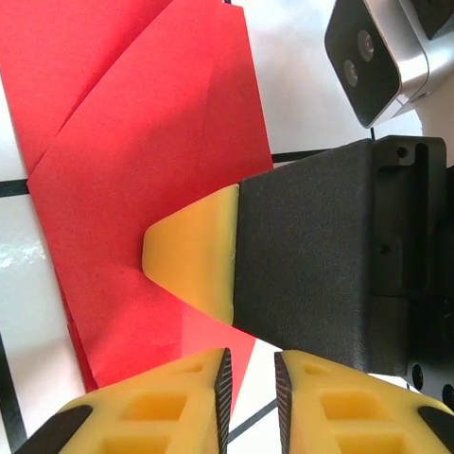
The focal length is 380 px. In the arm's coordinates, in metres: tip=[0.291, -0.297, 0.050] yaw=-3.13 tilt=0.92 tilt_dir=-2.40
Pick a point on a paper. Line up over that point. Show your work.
Paper: at (138, 142)
Going straight down, the gripper lands at: (167, 341)
Error right in the picture ≈ -0.013 m
Error up in the picture ≈ 0.064 m
Picture right, in the arm's axes = (cos(yaw), sin(yaw)) = (cos(-3.13), sin(-3.13)) = (-1.000, -0.012)
Picture up, in the arm's axes = (-sin(yaw), cos(yaw)) = (0.012, -1.000)
Move = error right · picture right + error up · picture up = -0.013 · (-1.000, -0.012) + 0.064 · (0.012, -1.000) = (0.014, -0.064) m
Goal = tip + move = (0.291, -0.297) + (0.014, -0.064) = (0.305, -0.361) m
Distance to move = √(0.014² + (-0.064)²) = 0.066 m
Already lined up (within 0.02 m)? 0.066 ≥ 0.02, so no
